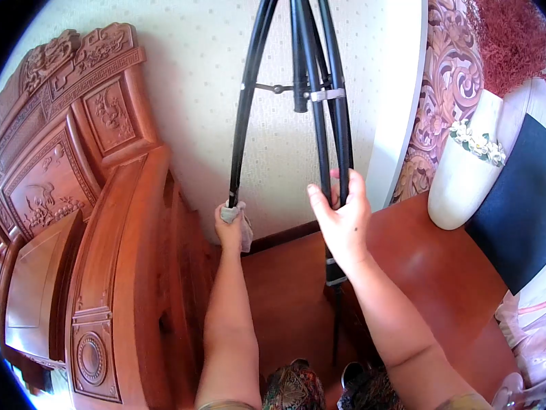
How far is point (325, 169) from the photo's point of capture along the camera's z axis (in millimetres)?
245

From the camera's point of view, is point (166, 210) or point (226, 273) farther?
point (166, 210)

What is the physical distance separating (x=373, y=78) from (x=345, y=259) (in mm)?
732

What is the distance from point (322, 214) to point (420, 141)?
0.714 m

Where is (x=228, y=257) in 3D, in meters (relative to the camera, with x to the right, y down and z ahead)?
(-0.090, 0.104, 0.409)

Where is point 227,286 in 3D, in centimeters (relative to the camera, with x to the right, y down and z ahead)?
(-8.3, 14.2, 34.6)

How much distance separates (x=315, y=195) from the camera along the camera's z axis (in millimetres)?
257

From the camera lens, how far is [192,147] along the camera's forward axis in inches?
23.94

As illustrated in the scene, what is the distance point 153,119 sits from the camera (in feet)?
1.540

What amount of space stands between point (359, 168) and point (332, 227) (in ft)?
2.437

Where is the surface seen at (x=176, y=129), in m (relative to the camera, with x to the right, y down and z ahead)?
(-0.291, -0.225, 0.553)

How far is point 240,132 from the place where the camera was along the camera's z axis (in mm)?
342

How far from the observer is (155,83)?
17.48 inches

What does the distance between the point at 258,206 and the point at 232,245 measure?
17.28 inches

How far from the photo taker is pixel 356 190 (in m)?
0.242

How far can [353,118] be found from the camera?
73.9cm

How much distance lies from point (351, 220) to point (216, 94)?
20.31 inches

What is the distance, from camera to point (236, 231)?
1.539ft

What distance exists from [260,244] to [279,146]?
1.570ft
